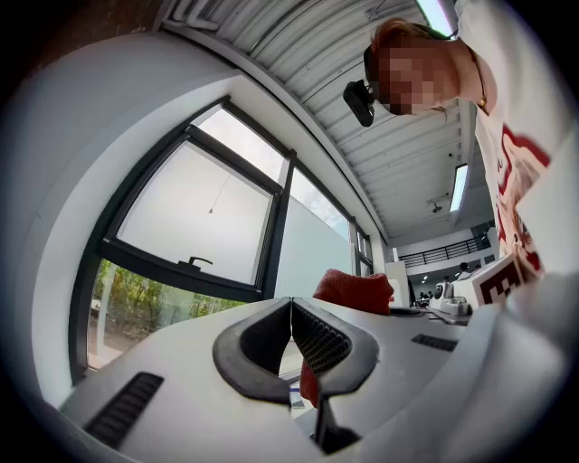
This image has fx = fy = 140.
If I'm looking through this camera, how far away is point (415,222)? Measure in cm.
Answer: Approximately 262.3 cm.
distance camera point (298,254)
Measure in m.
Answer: Approximately 1.208 m.
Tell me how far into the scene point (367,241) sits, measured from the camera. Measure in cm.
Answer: Approximately 279.6 cm.
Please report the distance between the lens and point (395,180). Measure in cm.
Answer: Approximately 190.2 cm.
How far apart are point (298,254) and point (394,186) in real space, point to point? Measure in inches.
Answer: Approximately 86.1 in.
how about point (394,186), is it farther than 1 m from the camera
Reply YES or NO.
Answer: YES.
